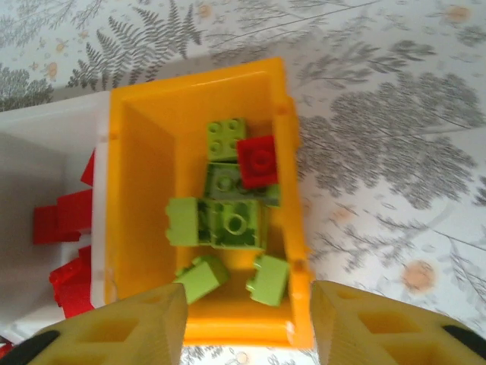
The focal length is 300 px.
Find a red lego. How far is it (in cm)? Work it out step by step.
Pixel: (257, 159)
Endpoints: (254, 138), (260, 186)
Span in the image = √((260 − 254)² + (186 − 138)²) = 48 px
Physical span ≈ 3.5 cm
Depth = focal length × physical span ÷ span in the image = 300 × 3.5 ÷ 48 = 21.9 cm
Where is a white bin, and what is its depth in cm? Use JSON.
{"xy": [49, 140], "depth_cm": 25.2}
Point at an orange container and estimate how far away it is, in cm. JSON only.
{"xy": [159, 118], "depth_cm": 22.5}
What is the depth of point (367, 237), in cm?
22.0
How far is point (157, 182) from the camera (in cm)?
23.2
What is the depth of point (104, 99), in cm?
20.4
